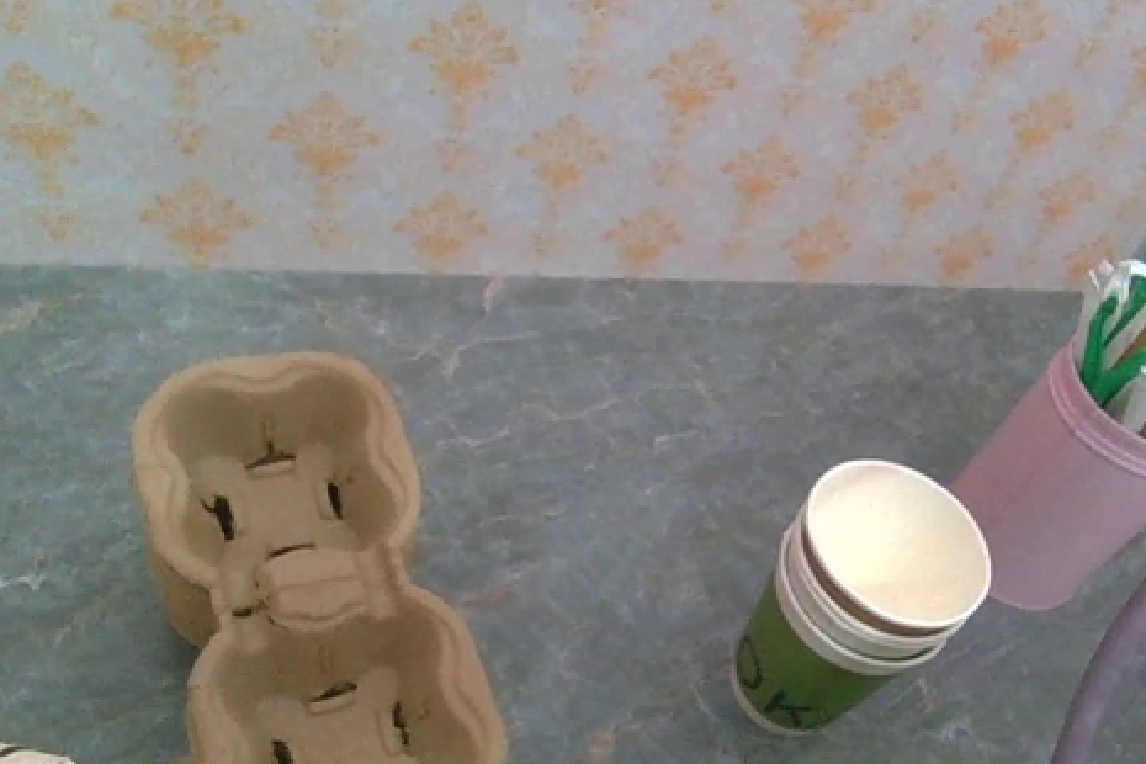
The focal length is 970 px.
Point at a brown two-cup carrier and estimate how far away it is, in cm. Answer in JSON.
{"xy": [311, 646], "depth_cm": 37.9}
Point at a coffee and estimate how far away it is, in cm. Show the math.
Position in the image: (831, 642)
Edges: (777, 562), (932, 654)
Size in pixels = √((932 - 777)² + (654 - 562)²) = 180 px
Actual size ≈ 7.8 cm
Depth = focal length · actual size / size in pixels = 970 · 7.8 / 180 = 42.0 cm
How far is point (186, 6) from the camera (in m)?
0.480
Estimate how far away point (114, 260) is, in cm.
57.4
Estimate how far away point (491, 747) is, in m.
0.368
